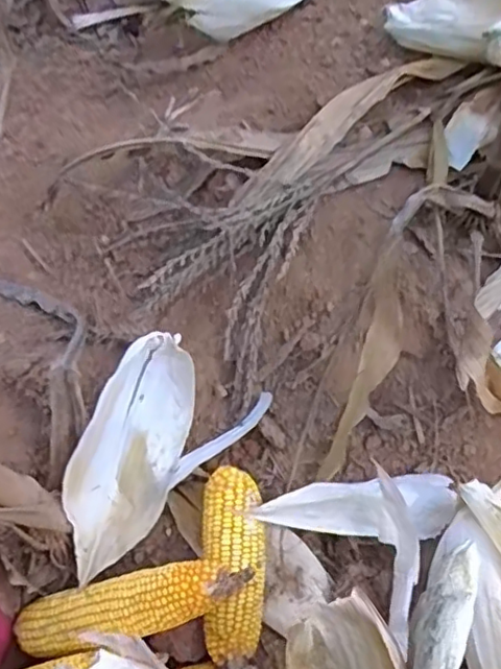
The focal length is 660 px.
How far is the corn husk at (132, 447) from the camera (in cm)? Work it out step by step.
Opposite edges: (167, 333), (81, 584)
Physical span ≈ 22.9 cm
Span in the image = √((167 − 81)² + (584 − 333)²) = 265 px
Distance from the camera = focal length × physical span / span in the image = 660 × 22.9 / 265 = 57.0 cm
